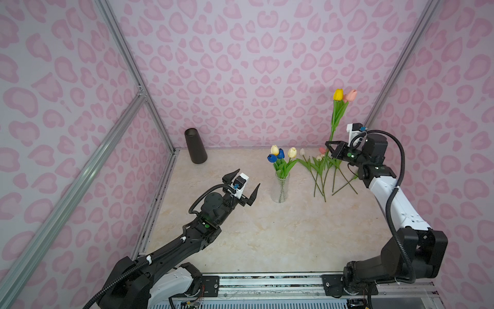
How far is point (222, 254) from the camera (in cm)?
83.8
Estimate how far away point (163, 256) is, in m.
0.47
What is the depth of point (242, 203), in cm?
69.8
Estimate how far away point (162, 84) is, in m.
0.94
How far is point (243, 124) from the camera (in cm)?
112.5
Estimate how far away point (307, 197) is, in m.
1.01
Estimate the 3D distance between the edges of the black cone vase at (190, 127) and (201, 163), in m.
0.22
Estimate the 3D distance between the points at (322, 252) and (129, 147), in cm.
97.1
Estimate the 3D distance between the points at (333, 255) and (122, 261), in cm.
76.6
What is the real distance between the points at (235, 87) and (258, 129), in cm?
29.2
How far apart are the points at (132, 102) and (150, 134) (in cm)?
20.4
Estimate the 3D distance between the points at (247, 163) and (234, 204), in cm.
52.2
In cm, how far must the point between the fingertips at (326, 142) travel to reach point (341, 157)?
10.5
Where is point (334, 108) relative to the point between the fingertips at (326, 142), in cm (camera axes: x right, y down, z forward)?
1.7, -13.2, -4.3
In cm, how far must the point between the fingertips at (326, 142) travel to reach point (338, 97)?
18.0
